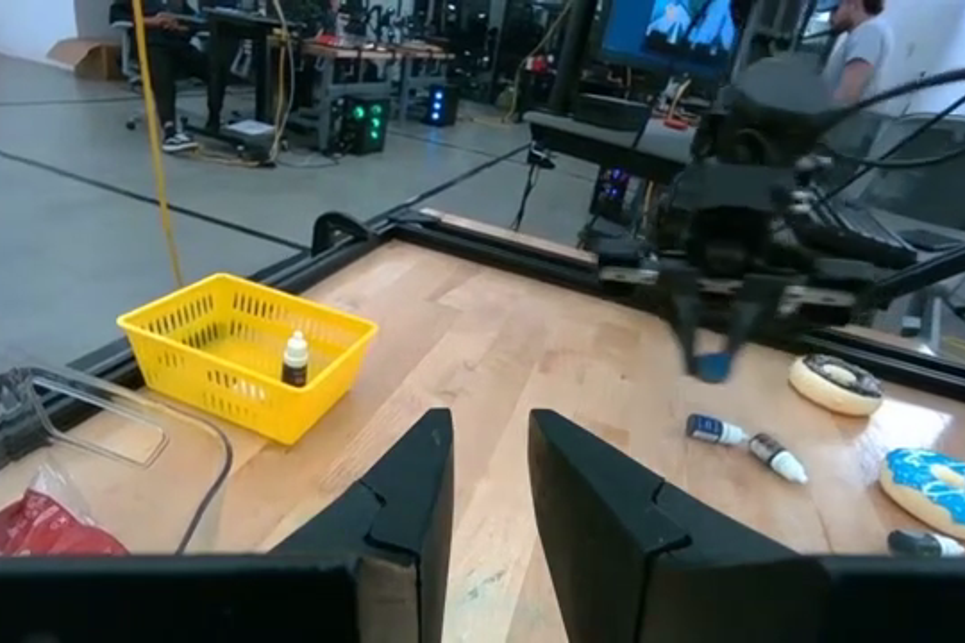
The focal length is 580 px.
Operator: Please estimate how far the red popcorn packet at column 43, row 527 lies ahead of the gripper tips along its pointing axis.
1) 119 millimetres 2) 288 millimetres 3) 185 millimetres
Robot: 1
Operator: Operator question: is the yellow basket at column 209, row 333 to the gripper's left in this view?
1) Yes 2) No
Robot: 1
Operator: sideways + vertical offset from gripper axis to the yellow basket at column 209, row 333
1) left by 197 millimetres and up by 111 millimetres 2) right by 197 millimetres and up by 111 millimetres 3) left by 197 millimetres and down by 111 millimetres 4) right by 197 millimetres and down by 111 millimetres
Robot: 3
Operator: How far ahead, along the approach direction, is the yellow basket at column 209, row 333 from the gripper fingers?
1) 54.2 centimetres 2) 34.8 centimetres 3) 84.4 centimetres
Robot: 2
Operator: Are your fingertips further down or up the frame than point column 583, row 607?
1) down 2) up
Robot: 2
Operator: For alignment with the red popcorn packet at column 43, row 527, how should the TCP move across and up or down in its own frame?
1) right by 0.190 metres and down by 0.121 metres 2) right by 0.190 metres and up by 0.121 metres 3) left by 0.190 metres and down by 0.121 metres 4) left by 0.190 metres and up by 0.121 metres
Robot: 3
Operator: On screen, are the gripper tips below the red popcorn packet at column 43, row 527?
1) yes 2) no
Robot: 2
